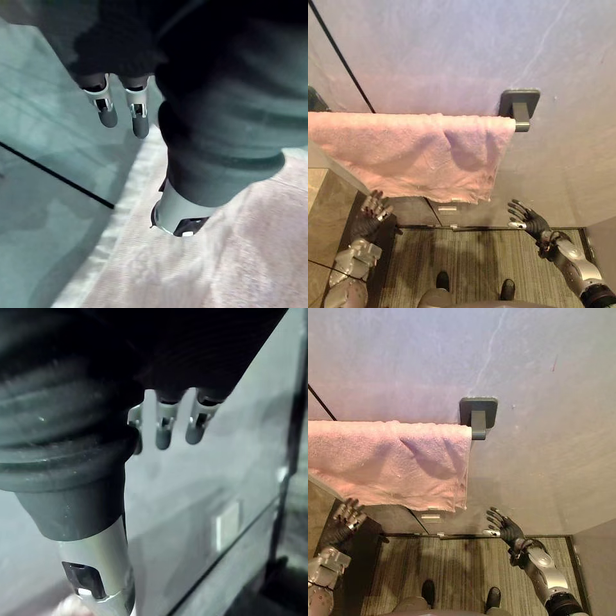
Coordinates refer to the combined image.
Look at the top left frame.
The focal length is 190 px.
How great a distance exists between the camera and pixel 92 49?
3.61 inches

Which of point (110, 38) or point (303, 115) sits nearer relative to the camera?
point (303, 115)

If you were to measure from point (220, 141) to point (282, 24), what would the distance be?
3.2cm

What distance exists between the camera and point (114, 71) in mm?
89

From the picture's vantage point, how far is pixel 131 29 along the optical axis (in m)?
0.069

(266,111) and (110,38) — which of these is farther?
(110,38)

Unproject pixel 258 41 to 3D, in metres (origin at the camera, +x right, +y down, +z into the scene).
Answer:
(0.024, -0.026, 0.045)

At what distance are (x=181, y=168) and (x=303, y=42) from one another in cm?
5.0

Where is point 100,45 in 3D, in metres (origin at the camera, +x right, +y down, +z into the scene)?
(-0.023, -0.047, 0.087)

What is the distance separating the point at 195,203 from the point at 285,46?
0.216 feet

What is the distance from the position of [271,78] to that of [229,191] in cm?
4.2

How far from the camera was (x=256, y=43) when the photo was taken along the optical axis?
0.148ft

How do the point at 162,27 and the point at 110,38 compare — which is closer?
the point at 162,27

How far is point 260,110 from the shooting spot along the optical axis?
0.175 feet

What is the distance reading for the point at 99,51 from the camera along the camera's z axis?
0.293 ft

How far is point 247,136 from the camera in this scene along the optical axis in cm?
5.8

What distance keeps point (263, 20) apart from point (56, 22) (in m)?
0.089

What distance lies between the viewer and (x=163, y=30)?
59mm

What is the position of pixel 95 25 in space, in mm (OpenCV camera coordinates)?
(-24, -54, 85)

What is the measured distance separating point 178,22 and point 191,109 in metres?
0.023

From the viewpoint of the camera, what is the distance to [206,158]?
6.6cm
